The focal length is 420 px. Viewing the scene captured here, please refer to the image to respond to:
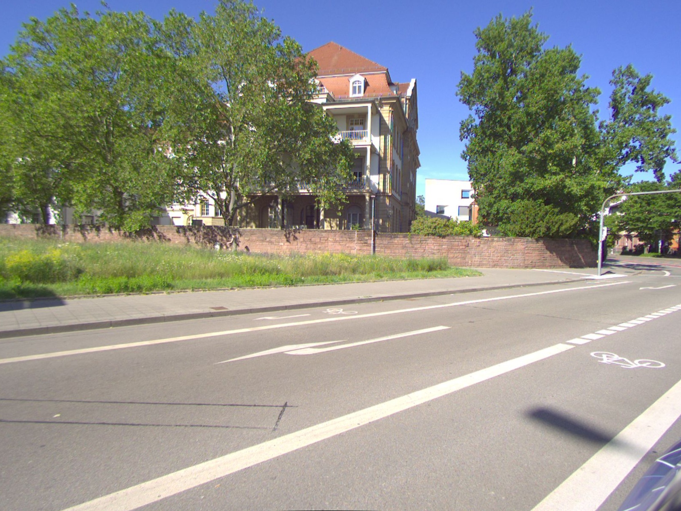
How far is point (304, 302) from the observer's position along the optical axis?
10985 millimetres

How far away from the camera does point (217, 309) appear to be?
9.38 m

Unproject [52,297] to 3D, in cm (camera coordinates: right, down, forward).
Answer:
(-671, 94, 969)

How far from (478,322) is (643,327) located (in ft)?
10.7

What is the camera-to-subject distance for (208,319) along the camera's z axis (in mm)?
8863

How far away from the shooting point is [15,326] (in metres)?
7.05

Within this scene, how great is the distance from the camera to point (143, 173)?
1130 inches

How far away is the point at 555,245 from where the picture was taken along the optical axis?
110 ft

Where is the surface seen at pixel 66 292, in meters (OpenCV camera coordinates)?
(-6.62, 0.86, 10.05)

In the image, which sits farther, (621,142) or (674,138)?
(621,142)

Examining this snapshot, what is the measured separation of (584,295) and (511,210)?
19417 millimetres

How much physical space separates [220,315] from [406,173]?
46.3 metres

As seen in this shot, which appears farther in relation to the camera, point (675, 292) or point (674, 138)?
point (674, 138)

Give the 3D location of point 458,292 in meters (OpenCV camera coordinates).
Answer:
(4.21, 1.28, 15.24)

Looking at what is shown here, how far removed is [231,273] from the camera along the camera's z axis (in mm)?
14593

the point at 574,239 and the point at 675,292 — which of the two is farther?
the point at 574,239

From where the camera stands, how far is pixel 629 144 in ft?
103

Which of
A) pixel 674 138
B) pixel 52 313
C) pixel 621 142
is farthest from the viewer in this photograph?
pixel 621 142

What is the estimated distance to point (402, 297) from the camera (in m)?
13.5

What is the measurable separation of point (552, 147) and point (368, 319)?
28768 millimetres

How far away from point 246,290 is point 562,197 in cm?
2830

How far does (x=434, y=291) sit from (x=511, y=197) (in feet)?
73.7

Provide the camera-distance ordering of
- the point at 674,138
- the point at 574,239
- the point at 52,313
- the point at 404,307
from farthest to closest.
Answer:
1. the point at 574,239
2. the point at 674,138
3. the point at 404,307
4. the point at 52,313
